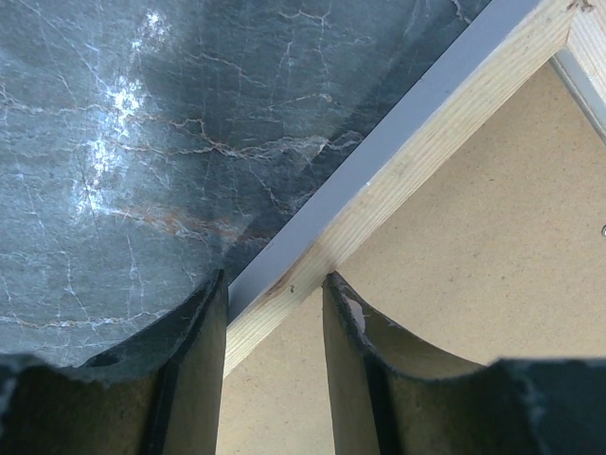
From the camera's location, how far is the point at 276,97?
0.125 m

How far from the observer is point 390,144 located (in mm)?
124

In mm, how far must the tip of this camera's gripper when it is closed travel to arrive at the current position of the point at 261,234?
17

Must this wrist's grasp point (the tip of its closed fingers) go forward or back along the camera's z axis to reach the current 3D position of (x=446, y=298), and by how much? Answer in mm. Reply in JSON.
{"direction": "forward", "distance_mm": 18}

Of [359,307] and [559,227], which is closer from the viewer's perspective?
[359,307]

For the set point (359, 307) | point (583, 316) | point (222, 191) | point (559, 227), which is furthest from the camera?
point (583, 316)

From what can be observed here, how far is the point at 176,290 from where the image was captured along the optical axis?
6.03 inches

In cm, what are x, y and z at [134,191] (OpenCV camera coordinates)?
(-5.5, -1.2, 13.1)

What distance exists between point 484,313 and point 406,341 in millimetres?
106

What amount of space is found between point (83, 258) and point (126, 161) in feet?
0.133

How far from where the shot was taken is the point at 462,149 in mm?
135

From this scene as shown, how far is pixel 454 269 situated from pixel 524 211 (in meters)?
0.032

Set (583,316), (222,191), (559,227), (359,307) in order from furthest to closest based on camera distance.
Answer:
1. (583,316)
2. (559,227)
3. (222,191)
4. (359,307)

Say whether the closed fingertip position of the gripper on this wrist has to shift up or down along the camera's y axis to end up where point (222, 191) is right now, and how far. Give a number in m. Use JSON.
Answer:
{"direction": "up", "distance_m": 0.031}

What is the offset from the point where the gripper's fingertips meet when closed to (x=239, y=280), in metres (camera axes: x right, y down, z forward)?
(-0.014, 0.000, 0.003)

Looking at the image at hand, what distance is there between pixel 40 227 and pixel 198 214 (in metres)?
0.052

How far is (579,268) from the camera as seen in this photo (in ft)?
0.570

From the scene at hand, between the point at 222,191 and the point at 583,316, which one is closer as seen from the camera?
the point at 222,191

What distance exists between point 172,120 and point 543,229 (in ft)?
0.459

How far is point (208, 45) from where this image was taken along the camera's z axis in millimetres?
114

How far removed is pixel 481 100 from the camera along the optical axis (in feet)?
0.382

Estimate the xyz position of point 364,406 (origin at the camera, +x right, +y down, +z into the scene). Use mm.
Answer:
(11, 33, 76)

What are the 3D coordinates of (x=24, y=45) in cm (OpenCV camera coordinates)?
(-7.5, -4.9, 10.5)

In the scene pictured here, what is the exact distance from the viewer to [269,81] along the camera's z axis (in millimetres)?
122

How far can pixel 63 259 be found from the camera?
5.43 inches

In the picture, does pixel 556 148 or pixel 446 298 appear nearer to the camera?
pixel 556 148

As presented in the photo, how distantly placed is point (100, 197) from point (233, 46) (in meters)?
0.064
